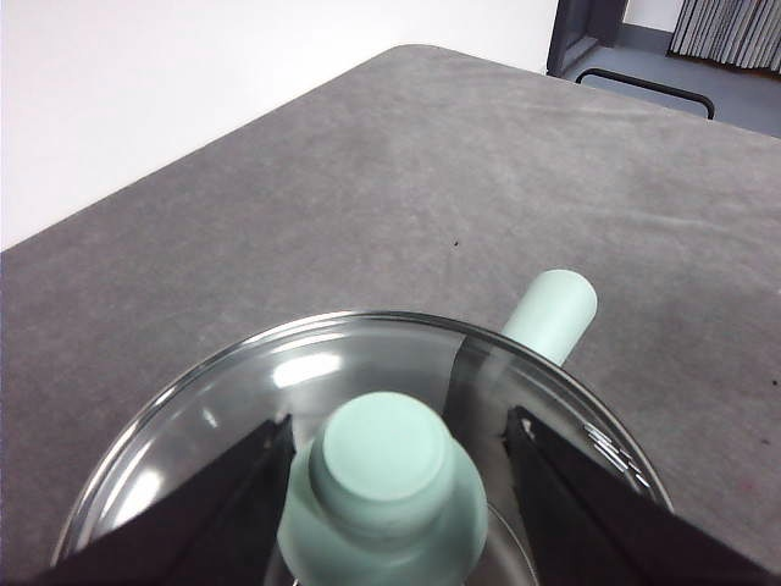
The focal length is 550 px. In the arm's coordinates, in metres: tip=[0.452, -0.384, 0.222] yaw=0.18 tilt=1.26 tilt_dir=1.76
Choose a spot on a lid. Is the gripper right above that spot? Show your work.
Lid: at (299, 369)
Spot straight below the gripper: (404, 426)
Gap right in the image ≈ -0.039 m
Gap up in the image ≈ 0.061 m
Image right, in the arm's axes = (cos(yaw), sin(yaw)) = (cos(0.18), sin(0.18)) = (0.984, 0.179)
Image up, in the arm's axes = (-sin(yaw), cos(yaw)) = (-0.179, 0.984)
Move = gap right × image right + gap up × image up = -0.039 × (0.984, 0.179) + 0.061 × (-0.179, 0.984) = (-0.049, 0.053) m
Target = tip + move = (0.452, -0.384) + (-0.049, 0.053) = (0.403, -0.331) m
Distance to move = √((-0.049)² + 0.053²) = 0.072 m
Lined up (within 0.02 m)? 0.072 ≥ 0.02, so no
